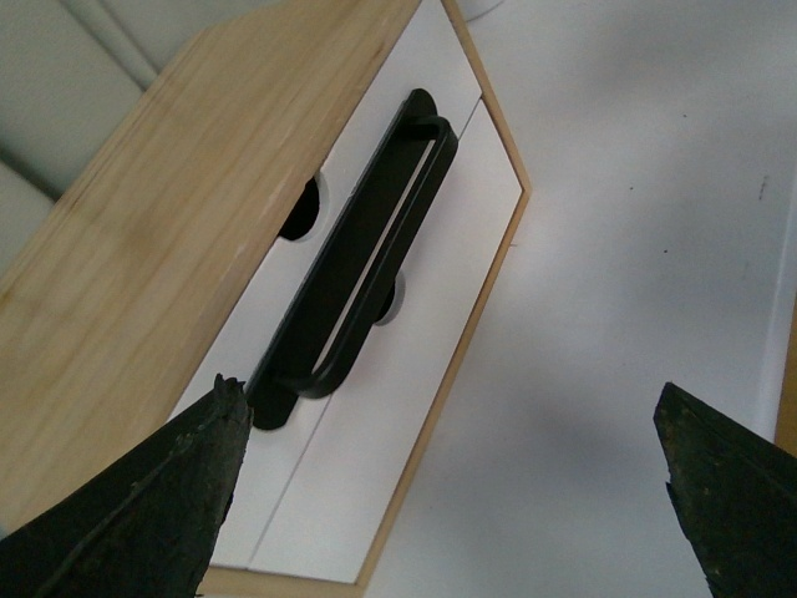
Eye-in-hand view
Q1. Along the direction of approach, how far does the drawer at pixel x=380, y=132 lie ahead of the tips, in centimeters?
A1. About 20 cm.

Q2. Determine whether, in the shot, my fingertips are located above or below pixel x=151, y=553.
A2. The fingertips appear above pixel x=151, y=553 in the shot.

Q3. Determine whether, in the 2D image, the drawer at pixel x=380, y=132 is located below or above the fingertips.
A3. In the 2D image, the drawer at pixel x=380, y=132 is above the fingertips.

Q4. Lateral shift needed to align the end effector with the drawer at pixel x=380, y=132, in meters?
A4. 0.02 m to the left, approximately.

